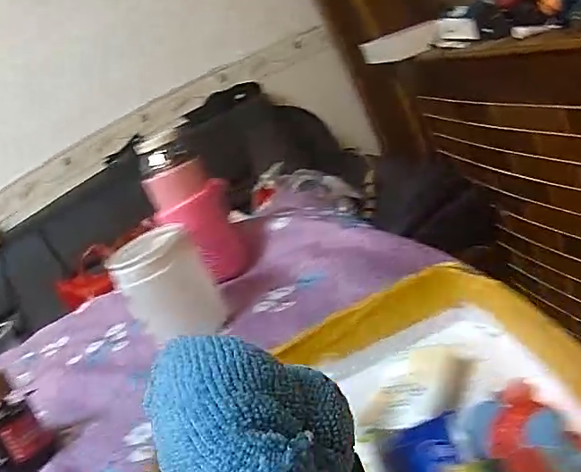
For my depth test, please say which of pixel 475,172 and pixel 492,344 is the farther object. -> Pixel 475,172
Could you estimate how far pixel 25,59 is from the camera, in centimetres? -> ~163.9 cm
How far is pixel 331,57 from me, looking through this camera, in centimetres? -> ~193.5 cm
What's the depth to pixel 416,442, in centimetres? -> ~24.8 cm
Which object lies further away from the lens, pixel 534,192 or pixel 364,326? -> Pixel 534,192
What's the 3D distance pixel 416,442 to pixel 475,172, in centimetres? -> ~109.5 cm
